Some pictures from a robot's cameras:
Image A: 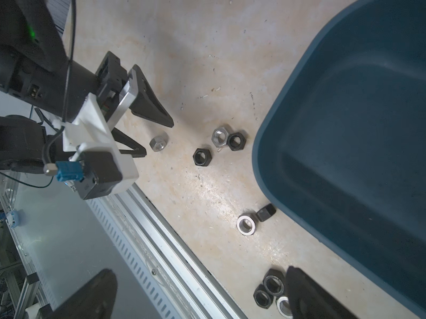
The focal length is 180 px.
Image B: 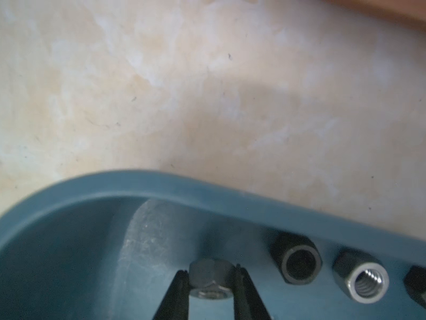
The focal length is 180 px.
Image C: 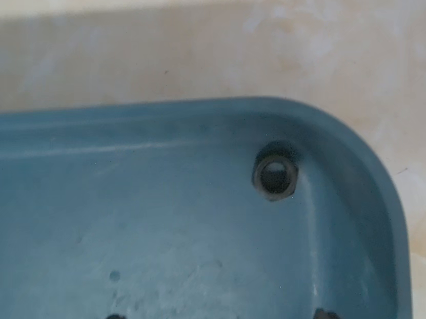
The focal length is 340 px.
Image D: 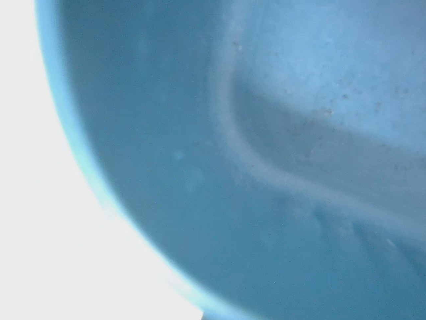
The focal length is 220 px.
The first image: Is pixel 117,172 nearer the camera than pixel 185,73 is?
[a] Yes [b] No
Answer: [a] Yes
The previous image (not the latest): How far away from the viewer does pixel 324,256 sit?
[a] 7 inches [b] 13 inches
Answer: [a] 7 inches
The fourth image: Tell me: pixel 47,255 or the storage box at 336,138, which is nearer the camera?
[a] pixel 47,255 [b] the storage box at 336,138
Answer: [b] the storage box at 336,138
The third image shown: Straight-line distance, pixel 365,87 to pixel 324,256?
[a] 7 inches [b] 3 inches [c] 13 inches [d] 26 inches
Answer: [b] 3 inches
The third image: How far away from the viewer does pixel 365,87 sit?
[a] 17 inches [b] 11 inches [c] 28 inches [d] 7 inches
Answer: [d] 7 inches
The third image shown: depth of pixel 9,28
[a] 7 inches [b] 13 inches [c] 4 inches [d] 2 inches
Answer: [a] 7 inches
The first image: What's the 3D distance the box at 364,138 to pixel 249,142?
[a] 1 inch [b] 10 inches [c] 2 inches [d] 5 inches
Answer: [d] 5 inches
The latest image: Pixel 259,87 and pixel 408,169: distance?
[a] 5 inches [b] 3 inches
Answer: [b] 3 inches
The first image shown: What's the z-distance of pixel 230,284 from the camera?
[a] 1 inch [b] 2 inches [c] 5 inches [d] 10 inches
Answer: [d] 10 inches
